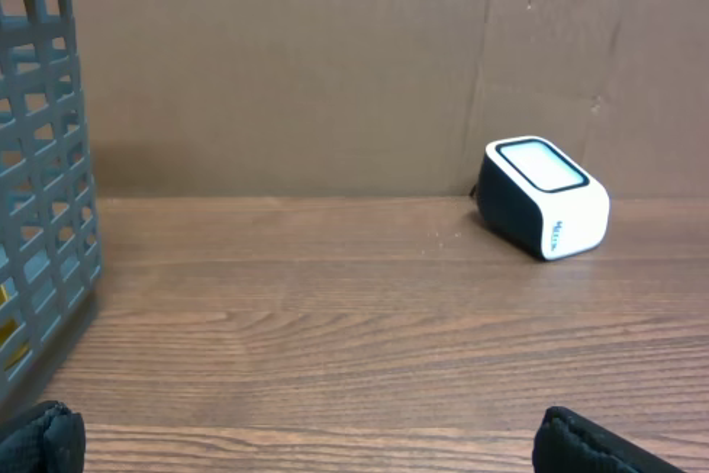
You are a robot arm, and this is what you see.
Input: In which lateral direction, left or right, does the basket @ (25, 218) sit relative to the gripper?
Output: Left
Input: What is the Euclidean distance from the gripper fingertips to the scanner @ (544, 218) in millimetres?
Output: About 424 millimeters
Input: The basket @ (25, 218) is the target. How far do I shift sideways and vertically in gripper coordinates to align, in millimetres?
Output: 161 millimeters to the left, 26 millimeters down
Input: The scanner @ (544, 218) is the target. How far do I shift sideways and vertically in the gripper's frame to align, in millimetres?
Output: 230 millimeters to the right, 85 millimeters down
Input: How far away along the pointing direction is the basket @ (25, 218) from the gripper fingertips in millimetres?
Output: About 187 millimeters
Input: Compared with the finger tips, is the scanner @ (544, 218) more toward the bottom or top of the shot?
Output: Top
